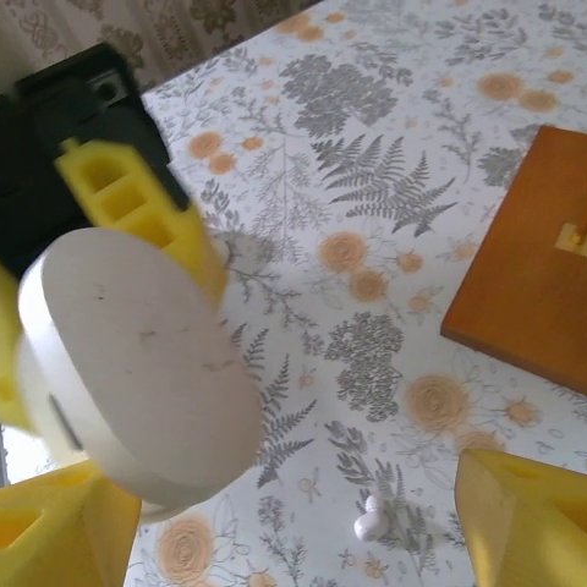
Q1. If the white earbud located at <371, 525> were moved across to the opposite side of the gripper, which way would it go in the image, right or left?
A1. Left

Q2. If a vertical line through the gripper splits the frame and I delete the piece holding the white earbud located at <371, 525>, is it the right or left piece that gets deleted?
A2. Right

